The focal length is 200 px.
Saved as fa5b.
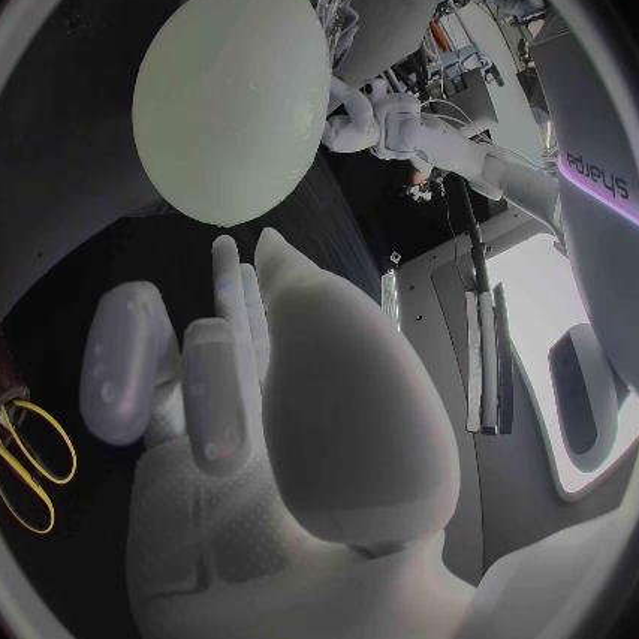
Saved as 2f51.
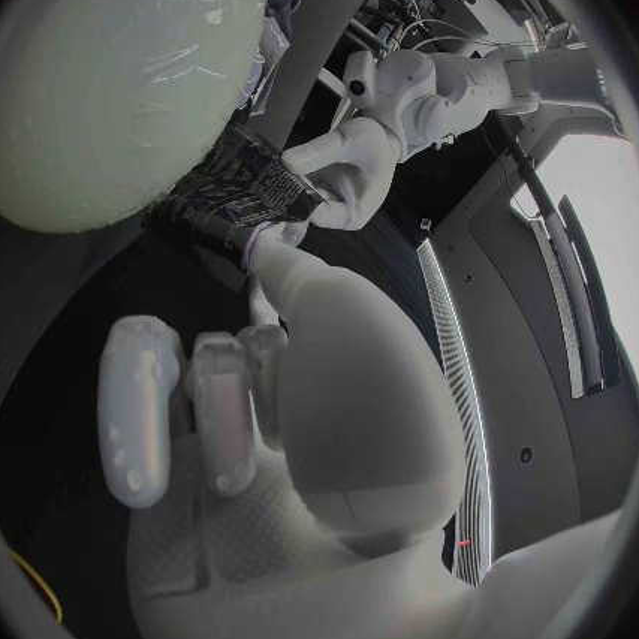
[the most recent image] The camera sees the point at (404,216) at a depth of 2.57 m.
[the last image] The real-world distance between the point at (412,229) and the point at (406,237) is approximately 0.13 m.
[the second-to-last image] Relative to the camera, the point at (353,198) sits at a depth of 2.67 m.
